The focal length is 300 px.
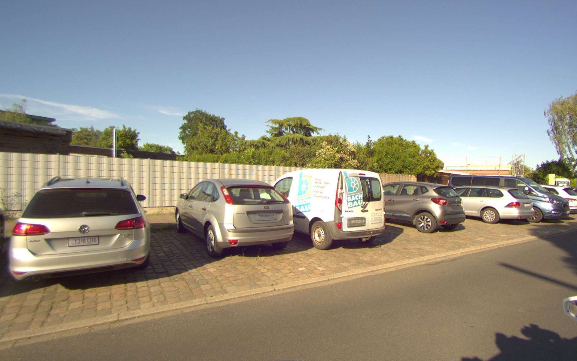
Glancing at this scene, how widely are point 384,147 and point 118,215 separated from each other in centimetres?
1711

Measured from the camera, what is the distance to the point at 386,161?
18.3m

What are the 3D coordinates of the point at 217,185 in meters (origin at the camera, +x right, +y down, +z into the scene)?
(-1.47, 0.05, 5.95)

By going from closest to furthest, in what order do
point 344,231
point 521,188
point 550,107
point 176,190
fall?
point 344,231, point 176,190, point 521,188, point 550,107

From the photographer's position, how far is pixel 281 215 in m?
5.83

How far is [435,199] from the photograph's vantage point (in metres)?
9.29

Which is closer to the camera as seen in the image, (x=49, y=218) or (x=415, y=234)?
(x=49, y=218)

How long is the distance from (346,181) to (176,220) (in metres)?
4.49

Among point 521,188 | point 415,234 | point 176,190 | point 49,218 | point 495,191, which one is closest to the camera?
point 49,218

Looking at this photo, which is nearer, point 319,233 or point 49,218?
point 49,218

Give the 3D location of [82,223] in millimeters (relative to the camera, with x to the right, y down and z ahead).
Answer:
(-2693, 508, 3825)

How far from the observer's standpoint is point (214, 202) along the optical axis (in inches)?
227

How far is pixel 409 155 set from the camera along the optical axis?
18.4 m

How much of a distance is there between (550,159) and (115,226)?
2240 inches

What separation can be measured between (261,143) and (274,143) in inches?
67.6

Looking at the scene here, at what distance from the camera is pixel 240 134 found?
2133 cm

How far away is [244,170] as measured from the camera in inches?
484

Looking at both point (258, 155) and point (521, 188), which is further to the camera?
point (258, 155)

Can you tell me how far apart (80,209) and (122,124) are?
61.0 m

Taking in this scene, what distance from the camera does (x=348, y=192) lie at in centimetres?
645

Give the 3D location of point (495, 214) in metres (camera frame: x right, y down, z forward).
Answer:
(8.29, 1.24, 12.00)

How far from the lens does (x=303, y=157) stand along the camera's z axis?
1721 cm

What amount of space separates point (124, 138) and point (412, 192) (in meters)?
57.8
